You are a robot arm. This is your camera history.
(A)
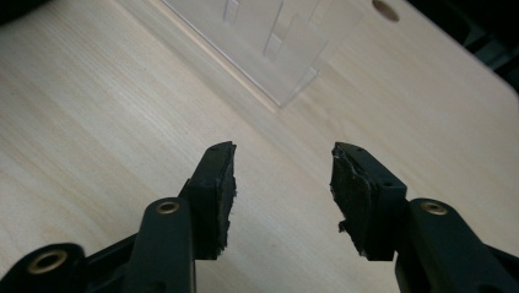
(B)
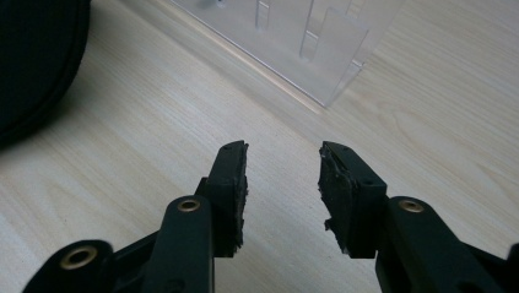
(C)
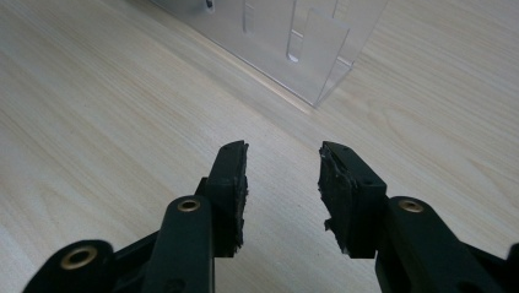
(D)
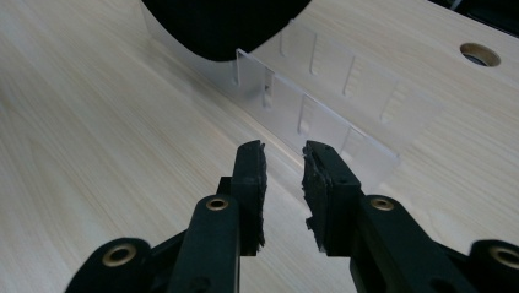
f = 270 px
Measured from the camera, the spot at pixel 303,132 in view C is 188 mm away.
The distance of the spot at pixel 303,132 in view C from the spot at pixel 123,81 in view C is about 135 mm.
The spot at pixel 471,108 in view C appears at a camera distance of 224 mm.
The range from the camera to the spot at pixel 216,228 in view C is 78 mm.
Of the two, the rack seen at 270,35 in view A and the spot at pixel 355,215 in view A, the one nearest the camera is the spot at pixel 355,215 in view A.
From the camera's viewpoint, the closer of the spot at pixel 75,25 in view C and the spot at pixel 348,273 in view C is the spot at pixel 348,273 in view C.
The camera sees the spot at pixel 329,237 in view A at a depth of 175 mm.
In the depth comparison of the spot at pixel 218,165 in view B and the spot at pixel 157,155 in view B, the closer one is the spot at pixel 218,165 in view B.
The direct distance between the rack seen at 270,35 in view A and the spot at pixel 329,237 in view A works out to 139 mm.
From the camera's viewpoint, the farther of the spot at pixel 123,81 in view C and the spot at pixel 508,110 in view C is the spot at pixel 508,110 in view C.
